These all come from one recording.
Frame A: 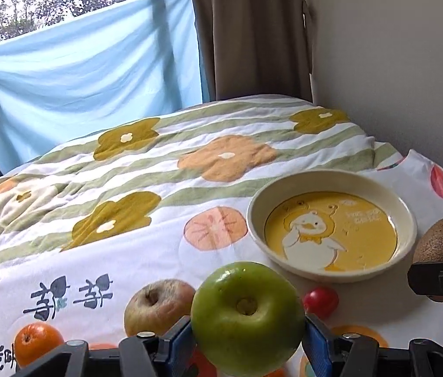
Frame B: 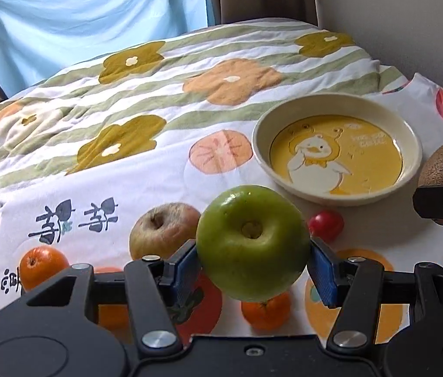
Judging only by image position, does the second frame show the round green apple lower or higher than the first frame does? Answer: higher
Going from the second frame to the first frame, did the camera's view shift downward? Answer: no
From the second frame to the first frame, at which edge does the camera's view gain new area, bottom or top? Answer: top
